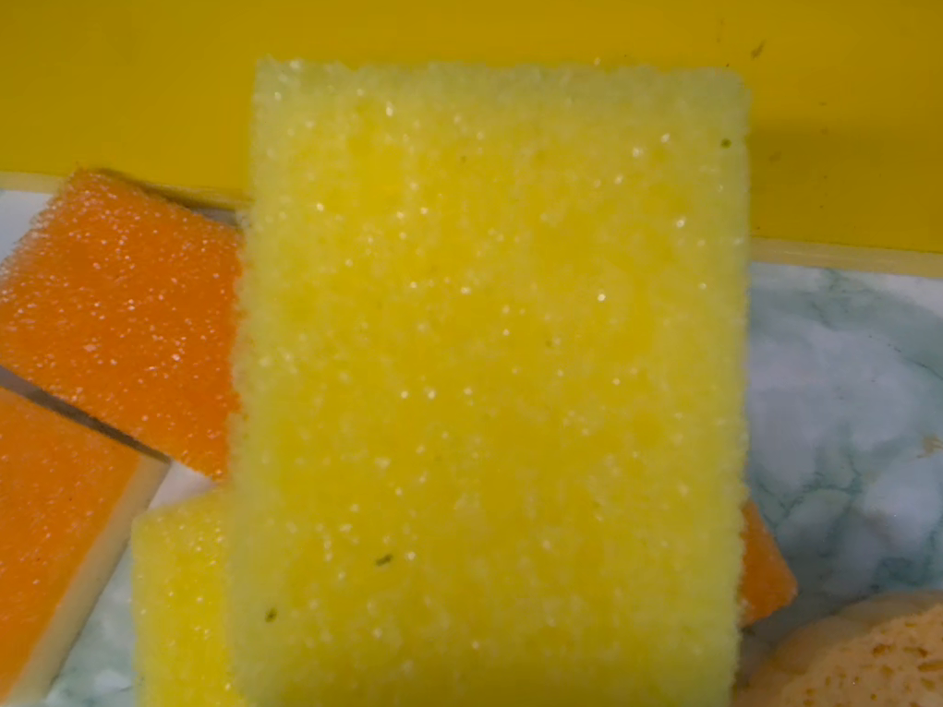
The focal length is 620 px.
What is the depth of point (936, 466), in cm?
17.5
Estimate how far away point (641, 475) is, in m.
0.085
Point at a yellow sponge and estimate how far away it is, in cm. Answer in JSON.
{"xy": [491, 443], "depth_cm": 8.5}
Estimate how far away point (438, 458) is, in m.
0.085
